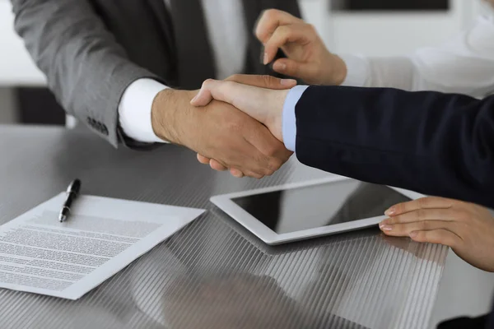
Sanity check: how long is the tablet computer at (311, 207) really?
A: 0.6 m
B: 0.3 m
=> B: 0.3 m
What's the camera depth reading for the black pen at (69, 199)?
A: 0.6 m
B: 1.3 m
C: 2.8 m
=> B: 1.3 m
